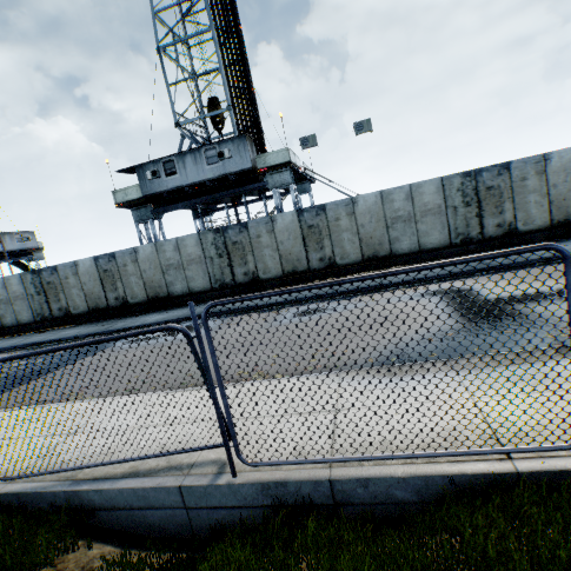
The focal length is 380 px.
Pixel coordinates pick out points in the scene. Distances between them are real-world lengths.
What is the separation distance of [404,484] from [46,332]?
2124 centimetres

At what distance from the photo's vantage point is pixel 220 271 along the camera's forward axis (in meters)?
18.3

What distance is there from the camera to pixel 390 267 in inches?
661

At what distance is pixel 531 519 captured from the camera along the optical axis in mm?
3502

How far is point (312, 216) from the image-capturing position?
17.0 meters

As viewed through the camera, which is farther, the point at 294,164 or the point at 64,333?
the point at 294,164

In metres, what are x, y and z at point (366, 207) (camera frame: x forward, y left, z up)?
(16.57, -3.49, 3.38)

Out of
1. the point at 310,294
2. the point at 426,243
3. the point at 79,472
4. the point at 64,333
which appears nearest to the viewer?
the point at 79,472

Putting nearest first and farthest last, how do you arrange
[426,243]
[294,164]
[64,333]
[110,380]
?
[110,380] → [426,243] → [64,333] → [294,164]

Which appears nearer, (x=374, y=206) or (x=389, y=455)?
(x=389, y=455)

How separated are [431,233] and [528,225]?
11.9 ft

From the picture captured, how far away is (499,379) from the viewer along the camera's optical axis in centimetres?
562

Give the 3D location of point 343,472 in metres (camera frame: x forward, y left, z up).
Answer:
(4.25, -0.64, -2.11)

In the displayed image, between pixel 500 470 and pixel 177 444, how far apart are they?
4184 millimetres

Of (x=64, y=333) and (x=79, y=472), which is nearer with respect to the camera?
(x=79, y=472)

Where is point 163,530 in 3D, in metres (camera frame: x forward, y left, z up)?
(4.75, 1.59, -3.16)

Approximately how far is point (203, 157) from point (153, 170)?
2.96 metres

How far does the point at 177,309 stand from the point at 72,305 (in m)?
6.61

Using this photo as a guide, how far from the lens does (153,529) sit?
477 cm

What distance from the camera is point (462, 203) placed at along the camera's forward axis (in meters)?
15.9

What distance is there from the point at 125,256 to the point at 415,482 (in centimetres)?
1822

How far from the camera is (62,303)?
20.3 m

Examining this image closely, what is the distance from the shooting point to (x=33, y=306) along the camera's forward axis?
67.8 ft
